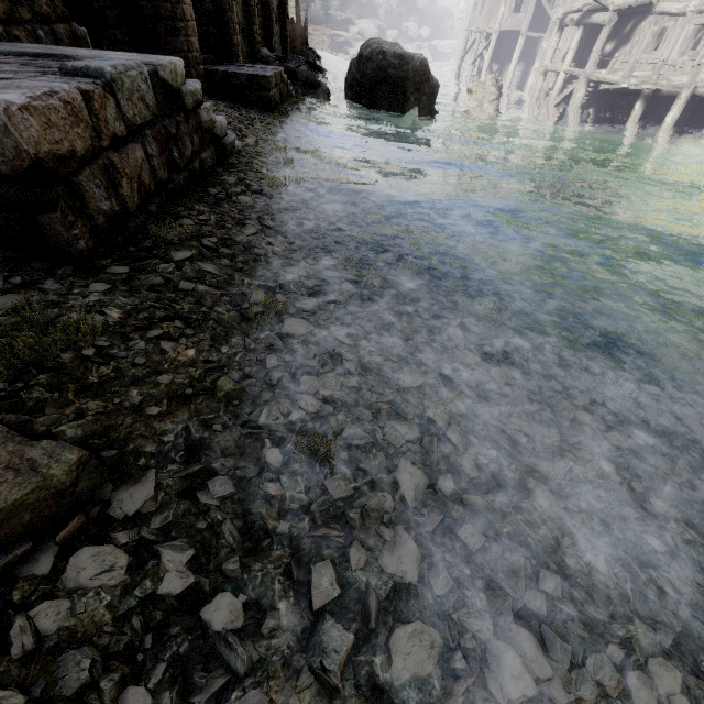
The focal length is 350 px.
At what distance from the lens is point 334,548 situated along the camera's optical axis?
72.8 inches

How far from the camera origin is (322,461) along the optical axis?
2129 mm

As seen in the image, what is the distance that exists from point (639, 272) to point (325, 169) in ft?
22.3

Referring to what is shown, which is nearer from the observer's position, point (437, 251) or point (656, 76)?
point (437, 251)

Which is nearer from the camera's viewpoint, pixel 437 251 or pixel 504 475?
pixel 504 475

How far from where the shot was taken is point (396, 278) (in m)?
4.57

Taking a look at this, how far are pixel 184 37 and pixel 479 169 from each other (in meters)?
9.47

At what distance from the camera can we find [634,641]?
1.85 m

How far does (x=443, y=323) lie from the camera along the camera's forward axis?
13.0ft

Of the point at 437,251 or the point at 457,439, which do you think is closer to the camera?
the point at 457,439

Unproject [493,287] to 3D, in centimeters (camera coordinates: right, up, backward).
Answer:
(204, 93, -507)

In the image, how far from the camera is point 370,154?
1134 centimetres

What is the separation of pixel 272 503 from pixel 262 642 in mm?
609

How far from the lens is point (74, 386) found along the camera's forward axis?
220 centimetres

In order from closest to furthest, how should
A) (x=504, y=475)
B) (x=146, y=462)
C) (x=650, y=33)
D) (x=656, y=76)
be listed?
(x=146, y=462) < (x=504, y=475) < (x=656, y=76) < (x=650, y=33)

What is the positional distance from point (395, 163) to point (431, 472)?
10908mm

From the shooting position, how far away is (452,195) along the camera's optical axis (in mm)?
8961

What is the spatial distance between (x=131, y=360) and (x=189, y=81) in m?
4.88

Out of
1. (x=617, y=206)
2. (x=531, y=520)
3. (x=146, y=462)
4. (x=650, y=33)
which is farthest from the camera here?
(x=650, y=33)

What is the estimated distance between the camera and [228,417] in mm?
2311

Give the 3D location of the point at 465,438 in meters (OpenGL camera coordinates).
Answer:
(0.85, -0.64, -2.63)

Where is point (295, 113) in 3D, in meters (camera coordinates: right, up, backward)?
(-2.17, 9.11, -13.46)

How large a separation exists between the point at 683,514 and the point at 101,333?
4.50 m
